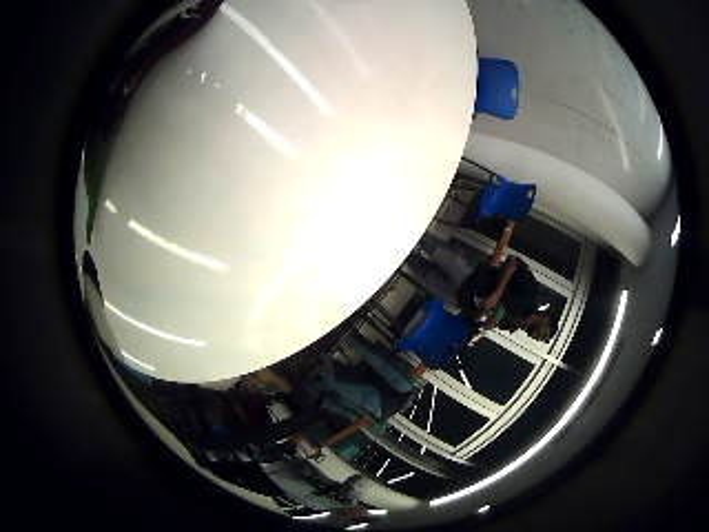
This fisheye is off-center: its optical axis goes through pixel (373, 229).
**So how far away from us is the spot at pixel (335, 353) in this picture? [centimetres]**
It's 192.0 cm away.

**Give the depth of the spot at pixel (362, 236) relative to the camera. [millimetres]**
254 mm or so.

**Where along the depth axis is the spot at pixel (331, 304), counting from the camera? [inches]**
About 10.5 in from the camera.

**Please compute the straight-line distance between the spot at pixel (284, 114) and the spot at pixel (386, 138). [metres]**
0.136 m or so.

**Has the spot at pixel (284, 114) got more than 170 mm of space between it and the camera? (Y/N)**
N

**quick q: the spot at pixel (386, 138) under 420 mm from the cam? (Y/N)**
Y

